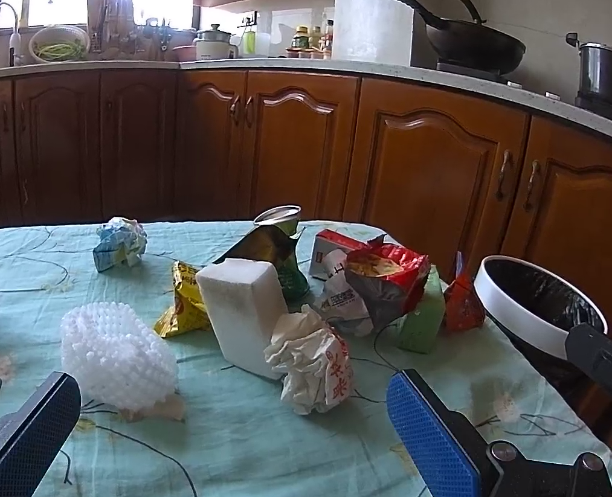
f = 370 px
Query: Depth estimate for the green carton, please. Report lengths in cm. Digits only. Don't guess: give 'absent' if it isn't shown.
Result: 29.9
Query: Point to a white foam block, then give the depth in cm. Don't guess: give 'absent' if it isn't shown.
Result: x=242, y=313, 22.7 centimetres
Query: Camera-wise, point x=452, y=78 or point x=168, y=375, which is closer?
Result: point x=168, y=375
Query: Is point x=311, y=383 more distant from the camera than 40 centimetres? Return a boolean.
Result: false
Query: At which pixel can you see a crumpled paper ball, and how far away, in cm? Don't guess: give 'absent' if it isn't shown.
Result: x=312, y=364, 20.9 centimetres
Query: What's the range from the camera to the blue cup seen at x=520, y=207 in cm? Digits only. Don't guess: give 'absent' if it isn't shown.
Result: absent
